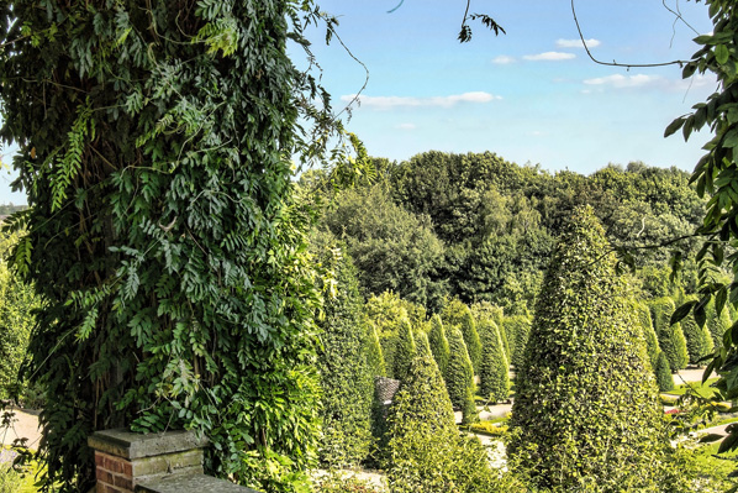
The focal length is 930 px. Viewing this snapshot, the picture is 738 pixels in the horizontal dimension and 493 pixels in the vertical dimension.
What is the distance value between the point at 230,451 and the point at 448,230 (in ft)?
101

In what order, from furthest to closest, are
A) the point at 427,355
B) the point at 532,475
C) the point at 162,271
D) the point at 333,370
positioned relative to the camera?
the point at 333,370
the point at 427,355
the point at 532,475
the point at 162,271

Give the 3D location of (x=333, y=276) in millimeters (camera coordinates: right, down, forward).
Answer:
(-174, 137, 4529)

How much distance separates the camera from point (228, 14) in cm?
371

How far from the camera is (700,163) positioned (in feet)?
6.97

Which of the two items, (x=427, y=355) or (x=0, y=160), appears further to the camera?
(x=427, y=355)

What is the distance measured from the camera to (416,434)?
11449mm

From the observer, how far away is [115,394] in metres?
4.03

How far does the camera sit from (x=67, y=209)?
4165 millimetres

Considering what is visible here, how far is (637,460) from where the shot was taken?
9789mm

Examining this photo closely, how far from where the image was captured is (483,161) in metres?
36.0

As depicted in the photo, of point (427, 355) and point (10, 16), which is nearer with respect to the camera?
point (10, 16)

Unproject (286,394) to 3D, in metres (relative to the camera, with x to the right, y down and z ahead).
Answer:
(-0.37, 0.65, 4.18)

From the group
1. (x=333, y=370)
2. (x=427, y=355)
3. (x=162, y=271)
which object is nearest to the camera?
(x=162, y=271)

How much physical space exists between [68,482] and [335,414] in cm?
1039

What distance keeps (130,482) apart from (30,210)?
136 centimetres

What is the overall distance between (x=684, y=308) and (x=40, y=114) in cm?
312

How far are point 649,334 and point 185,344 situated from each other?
15.7 meters

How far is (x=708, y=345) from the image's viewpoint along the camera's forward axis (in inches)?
789

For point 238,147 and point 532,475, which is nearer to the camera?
point 238,147

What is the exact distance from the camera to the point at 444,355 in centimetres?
1939

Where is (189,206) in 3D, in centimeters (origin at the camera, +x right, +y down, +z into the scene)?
(-75, -17, 384)

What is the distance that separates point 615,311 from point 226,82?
23.0 feet
